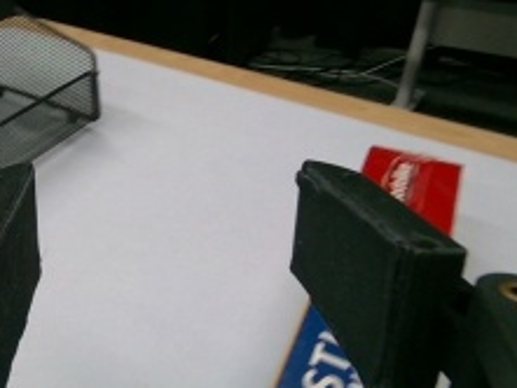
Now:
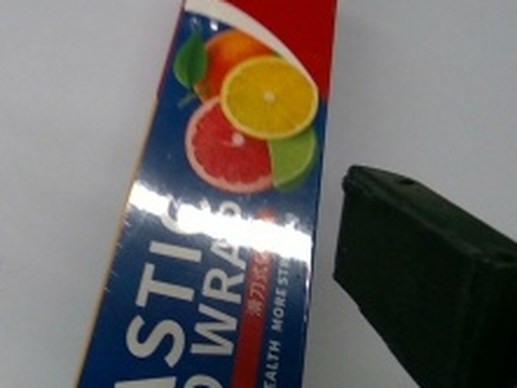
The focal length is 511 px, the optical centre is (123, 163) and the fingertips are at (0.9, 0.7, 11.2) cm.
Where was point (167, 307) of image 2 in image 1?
[331, 368]
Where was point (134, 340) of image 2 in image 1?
[309, 381]
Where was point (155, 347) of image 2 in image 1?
out of view
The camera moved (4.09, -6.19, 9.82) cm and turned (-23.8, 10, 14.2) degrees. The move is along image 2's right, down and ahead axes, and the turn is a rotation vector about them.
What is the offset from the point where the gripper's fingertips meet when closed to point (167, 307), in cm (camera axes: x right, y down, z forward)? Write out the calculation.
Match in image 1: (331, 368)
Lens distortion: small
With the camera's turn undone = (331, 368) rotated by (23.8, -10, -14.2) degrees = (239, 103)
Parallax in y = 103 - 307 = -204 px
Pixels from centre = 103 - 163 = -60 px
Depth = (focal length * move down - pixels from centre * move ahead) / parallax = (511 * (-6.19) - (-60) * 9.82) / (-204) = (-3163.09 - (-589.2)) / (-204) = -2573.89 / (-204) = 12.6 cm
Right of the camera = (x - centre x) * depth / focal length = (167 - 123) * 12.6 / 511 = 1.1 cm
Down from the camera = (y - centre y) * depth / focal length = (307 - 163) * 12.6 / 511 = 3.6 cm
Offset = (right, down, depth) - fingertips = (1.1, 3.6, 12.6) - (0.9, 0.7, 11.2) = (0.2, 2.9, 1.4) cm
Between the fingers? no
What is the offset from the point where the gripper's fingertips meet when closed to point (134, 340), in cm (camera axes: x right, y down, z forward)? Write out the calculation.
Match in image 1: (309, 381)
Lens distortion: small
With the camera's turn undone = (309, 381) rotated by (23.8, -10, -14.2) degrees = (222, 119)
Parallax in y = 119 - 340 = -221 px
Pixels from centre = 119 - 163 = -44 px
Depth = (focal length * move down - pixels from centre * move ahead) / parallax = (511 * (-6.19) - (-44) * 9.82) / (-221) = (-3163.09 - (-432.08)) / (-221) = -2731.01 / (-221) = 12.4 cm
Right of the camera = (x - centre x) * depth / focal length = (134 - 123) * 12.4 / 511 = 0.3 cm
Down from the camera = (y - centre y) * depth / focal length = (340 - 163) * 12.4 / 511 = 4.3 cm
Offset = (right, down, depth) - fingertips = (0.3, 4.3, 12.4) - (0.9, 0.7, 11.2) = (-0.6, 3.6, 1.2) cm
Between the fingers? no
